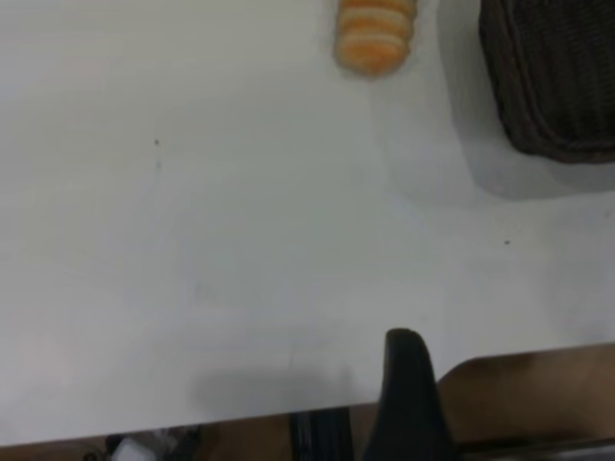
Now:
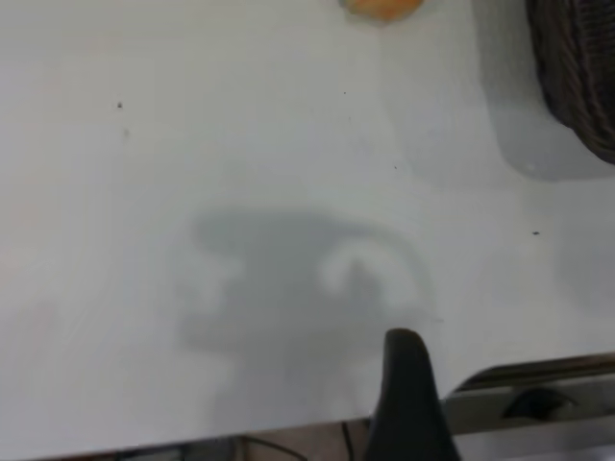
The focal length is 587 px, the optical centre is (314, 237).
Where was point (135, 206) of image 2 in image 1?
[165, 221]
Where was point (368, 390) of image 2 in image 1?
[366, 382]
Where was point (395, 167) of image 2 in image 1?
[385, 189]
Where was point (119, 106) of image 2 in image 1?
[156, 142]
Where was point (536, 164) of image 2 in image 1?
[503, 187]
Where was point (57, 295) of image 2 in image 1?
[94, 296]
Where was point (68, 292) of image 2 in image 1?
[104, 294]
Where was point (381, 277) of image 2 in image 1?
[375, 280]
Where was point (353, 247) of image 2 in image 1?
[351, 255]
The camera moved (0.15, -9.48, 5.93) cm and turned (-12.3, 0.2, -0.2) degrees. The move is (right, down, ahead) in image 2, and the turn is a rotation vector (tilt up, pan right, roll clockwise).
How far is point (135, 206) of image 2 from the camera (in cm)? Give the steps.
Same point in image 1: (165, 221)
Lens distortion: small
Without the rotation = (165, 221) rotated by (12.3, -0.2, 0.2) degrees = (159, 92)
Disparity in y = 92 - 206 = -114 px
Pixels from centre = 92 - 237 = -145 px
Depth = (focal length × move down - pixels from centre × move ahead) / disparity = (587 × (-9.48) - (-145) × 5.93) / (-114) = (-5564.76 - (-859.85)) / (-114) = -4704.91 / (-114) = 41.3 cm
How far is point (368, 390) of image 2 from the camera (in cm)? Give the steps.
Same point in image 1: (366, 382)
Lens distortion: small
Without the rotation = (366, 382) rotated by (12.3, -0.2, 0.2) degrees = (362, 253)
Disparity in y = 253 - 390 = -137 px
Pixels from centre = 253 - 237 = 16 px
Depth = (focal length × move down - pixels from centre × move ahead) / disparity = (587 × (-9.48) - 16 × 5.93) / (-137) = (-5564.76 - 94.88) / (-137) = -5659.64 / (-137) = 41.3 cm
